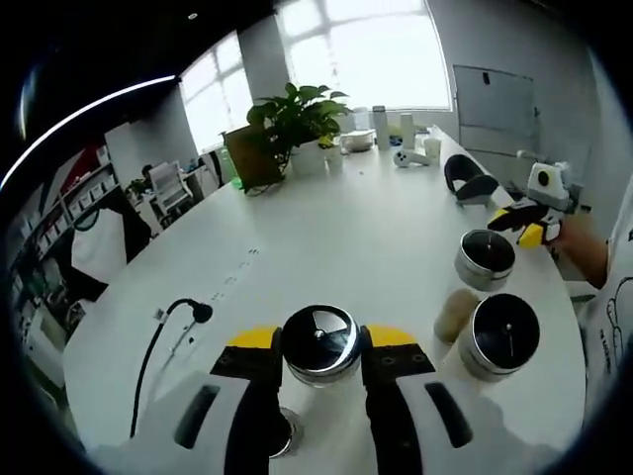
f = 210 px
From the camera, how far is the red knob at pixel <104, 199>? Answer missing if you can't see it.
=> missing
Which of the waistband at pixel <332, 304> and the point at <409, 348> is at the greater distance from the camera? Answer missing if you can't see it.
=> missing
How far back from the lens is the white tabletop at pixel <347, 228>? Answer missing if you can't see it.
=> 0.426 meters
